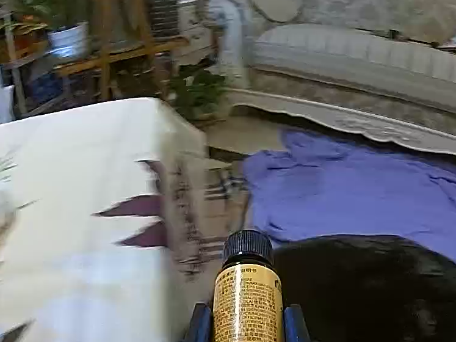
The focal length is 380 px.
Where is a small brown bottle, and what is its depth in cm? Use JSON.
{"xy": [246, 337], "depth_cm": 10.5}
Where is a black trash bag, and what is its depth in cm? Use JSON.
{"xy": [419, 312], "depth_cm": 33.8}
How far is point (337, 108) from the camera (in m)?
1.58
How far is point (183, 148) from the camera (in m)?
0.47
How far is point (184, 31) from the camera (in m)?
1.43
